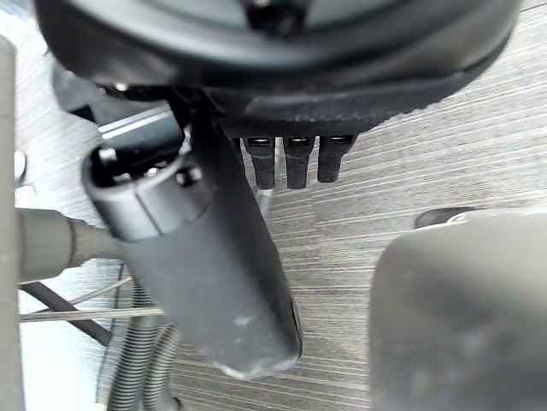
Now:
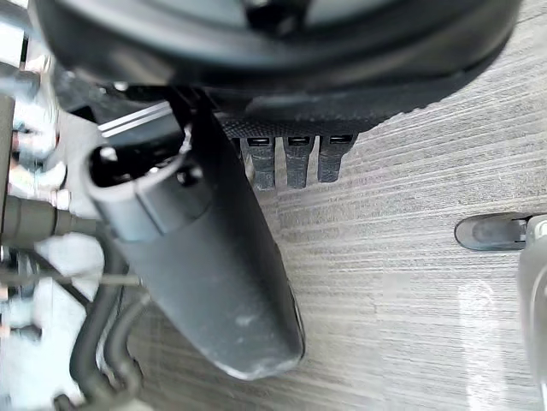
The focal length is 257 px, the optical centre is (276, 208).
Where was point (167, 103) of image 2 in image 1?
on the gripper
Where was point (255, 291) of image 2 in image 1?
on the gripper
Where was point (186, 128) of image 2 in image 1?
on the gripper
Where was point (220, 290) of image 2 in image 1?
on the gripper
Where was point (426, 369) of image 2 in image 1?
hidden
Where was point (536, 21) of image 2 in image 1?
out of view
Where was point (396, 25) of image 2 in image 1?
on the gripper
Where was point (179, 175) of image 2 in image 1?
on the gripper
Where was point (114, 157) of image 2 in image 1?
on the gripper
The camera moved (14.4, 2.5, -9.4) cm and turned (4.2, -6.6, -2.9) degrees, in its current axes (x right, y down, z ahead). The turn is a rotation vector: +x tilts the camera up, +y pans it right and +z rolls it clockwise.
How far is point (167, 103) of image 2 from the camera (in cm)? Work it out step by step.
Same point in image 1: it moves with the camera, so can't triangulate
Depth ≈ 5.2 cm
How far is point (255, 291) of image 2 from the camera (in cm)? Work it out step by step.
Same point in image 1: it moves with the camera, so can't triangulate
Depth ≈ 7.2 cm
